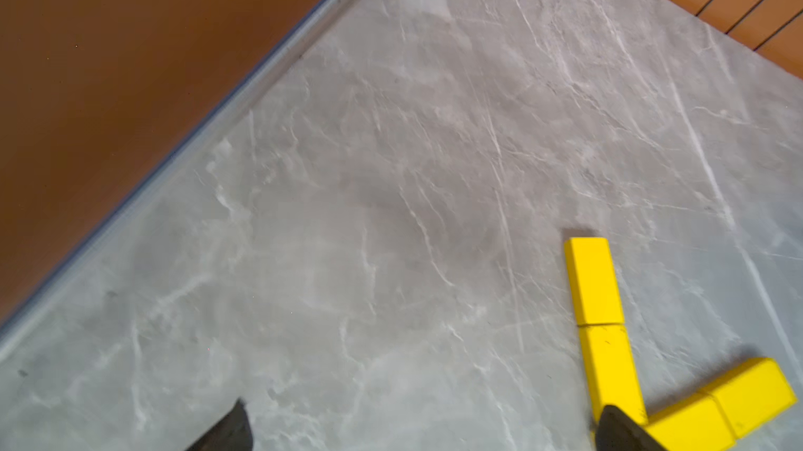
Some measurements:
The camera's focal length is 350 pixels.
Tell me if the yellow brick near (752, 392) is further right than the fingers. yes
How far do the fingertips need to slide left or right to match up with the yellow block near (587, 252)? 12.0 centimeters right
By how much should the gripper move forward to bring its tips level with the yellow brick near (752, 392)? 11.2 centimeters
